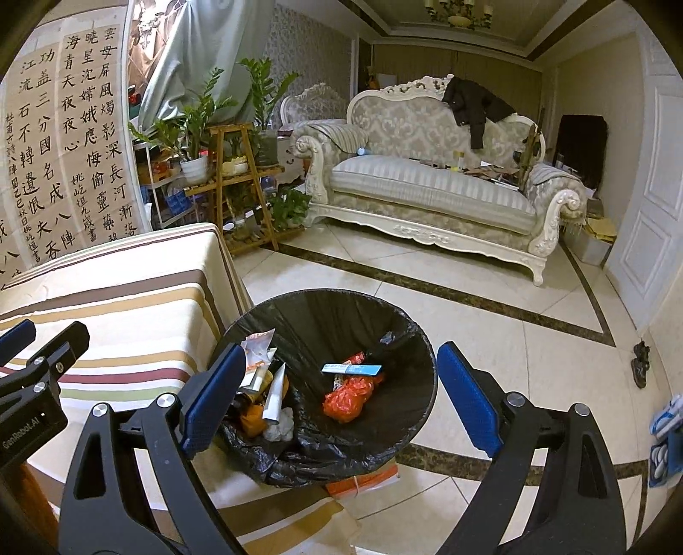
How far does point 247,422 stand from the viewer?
0.798 ft

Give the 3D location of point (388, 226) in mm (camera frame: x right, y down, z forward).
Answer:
(278, -303, 1569)

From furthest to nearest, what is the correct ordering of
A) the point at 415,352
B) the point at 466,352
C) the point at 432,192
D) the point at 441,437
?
the point at 432,192 > the point at 466,352 > the point at 441,437 > the point at 415,352

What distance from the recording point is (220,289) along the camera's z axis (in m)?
0.39

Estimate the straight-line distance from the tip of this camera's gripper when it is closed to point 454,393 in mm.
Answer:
59

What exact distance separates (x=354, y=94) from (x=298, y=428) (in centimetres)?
507.5

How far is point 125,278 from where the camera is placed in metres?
0.29

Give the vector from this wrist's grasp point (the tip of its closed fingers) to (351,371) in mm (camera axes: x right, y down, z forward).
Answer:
(12, 100, 233)

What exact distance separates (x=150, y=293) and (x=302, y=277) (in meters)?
1.07

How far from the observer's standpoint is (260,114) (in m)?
1.15

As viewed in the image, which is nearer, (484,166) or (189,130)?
(189,130)

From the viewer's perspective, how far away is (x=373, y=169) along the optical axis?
1.44 metres

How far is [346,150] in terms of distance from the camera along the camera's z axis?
162.2cm

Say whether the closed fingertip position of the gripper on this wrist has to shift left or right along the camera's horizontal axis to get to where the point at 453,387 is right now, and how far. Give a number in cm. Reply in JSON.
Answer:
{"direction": "right", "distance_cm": 4.3}

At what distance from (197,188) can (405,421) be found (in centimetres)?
129.1

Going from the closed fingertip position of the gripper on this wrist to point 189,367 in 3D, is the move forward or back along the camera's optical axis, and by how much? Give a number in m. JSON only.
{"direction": "forward", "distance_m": 0.073}

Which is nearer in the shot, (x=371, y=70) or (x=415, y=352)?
(x=415, y=352)

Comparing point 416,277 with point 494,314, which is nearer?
point 494,314

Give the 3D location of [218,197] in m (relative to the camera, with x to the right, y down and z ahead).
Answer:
(-0.622, -0.394, 1.178)

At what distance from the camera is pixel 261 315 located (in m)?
0.36

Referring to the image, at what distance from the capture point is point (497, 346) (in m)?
0.97

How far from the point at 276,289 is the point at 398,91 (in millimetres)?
1840

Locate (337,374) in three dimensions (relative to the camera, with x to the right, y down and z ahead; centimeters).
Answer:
(-0.9, 15.2, 38.8)

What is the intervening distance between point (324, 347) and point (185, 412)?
1.153 ft

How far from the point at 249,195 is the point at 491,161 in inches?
64.98

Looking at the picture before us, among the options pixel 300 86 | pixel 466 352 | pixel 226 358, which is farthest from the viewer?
pixel 300 86

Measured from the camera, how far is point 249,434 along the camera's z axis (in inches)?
9.30
